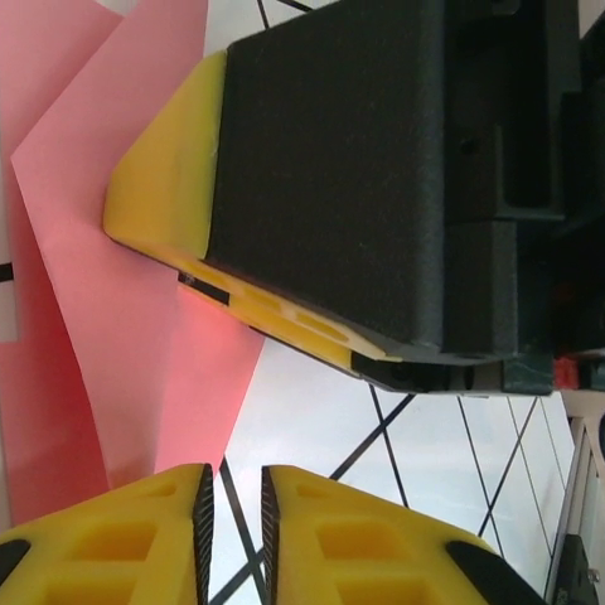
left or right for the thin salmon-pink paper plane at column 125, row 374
Left.
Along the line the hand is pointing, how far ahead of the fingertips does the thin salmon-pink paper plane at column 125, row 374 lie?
3.6 centimeters.
